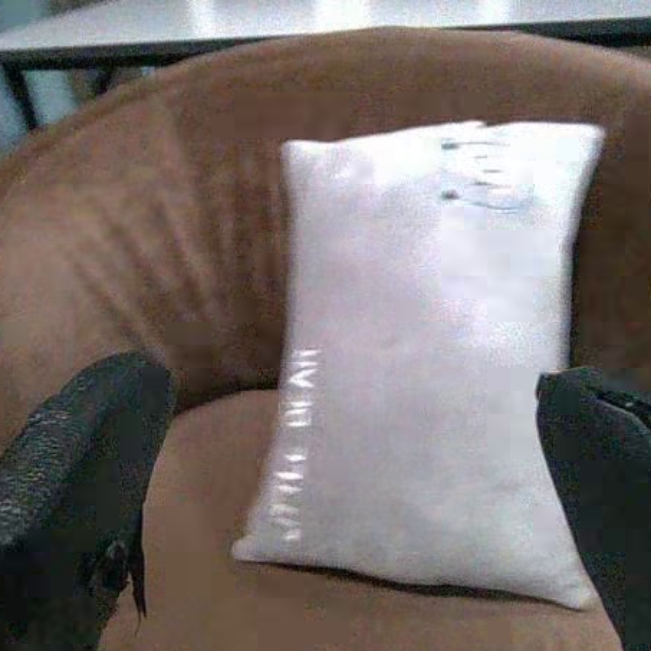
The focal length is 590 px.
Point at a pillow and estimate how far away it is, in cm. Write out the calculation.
Position in the image: (431, 347)
Endpoints: (411, 584), (471, 124)
Span in the image = √((471 − 411)² + (584 − 124)²) = 464 px
Physical span ≈ 38.0 cm
Depth = focal length × physical span ÷ span in the image = 590 × 38.0 ÷ 464 = 48.3 cm
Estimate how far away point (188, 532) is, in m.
0.529
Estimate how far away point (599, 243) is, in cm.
51.5
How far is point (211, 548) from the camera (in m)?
0.514
